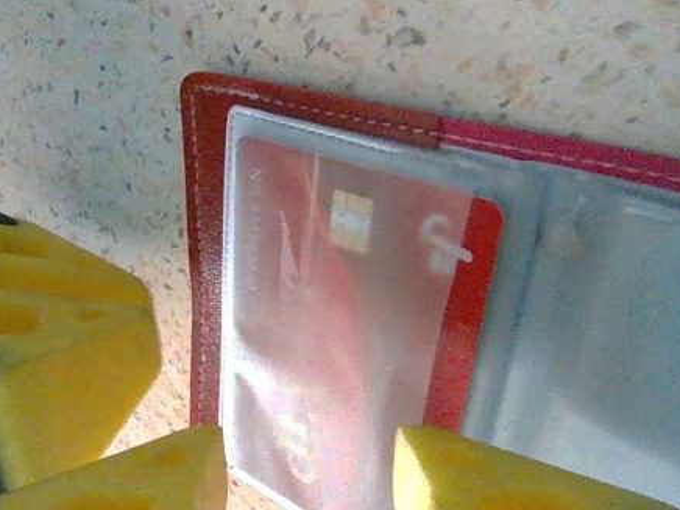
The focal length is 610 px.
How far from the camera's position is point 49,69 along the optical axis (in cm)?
16.2

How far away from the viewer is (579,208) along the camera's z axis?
94 mm

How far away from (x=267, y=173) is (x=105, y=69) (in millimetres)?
62

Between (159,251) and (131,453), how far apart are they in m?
0.087

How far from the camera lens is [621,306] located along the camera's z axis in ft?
0.306

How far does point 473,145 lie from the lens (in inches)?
4.01

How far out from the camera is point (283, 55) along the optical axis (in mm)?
120

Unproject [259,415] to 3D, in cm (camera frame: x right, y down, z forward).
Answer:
(-1.9, 3.8, 14.4)

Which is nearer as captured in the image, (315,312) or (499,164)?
(499,164)

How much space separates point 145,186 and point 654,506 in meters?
0.129

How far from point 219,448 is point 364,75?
69 millimetres

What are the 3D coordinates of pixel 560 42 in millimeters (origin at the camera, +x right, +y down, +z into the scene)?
(33, -32, 93)

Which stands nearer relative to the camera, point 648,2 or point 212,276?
point 648,2

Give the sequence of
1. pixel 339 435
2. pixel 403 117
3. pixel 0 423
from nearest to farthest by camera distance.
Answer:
1. pixel 0 423
2. pixel 403 117
3. pixel 339 435

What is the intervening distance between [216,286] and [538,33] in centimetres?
8.6

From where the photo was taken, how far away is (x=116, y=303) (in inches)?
4.52

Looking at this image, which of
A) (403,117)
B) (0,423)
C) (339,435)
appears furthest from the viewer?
(339,435)

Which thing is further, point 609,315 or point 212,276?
point 212,276

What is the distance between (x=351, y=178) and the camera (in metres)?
0.109

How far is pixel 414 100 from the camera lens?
10.9cm

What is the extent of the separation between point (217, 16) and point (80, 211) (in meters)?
0.080

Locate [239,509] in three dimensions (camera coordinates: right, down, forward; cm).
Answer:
(-2.9, 7.4, 17.8)

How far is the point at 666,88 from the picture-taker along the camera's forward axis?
88mm
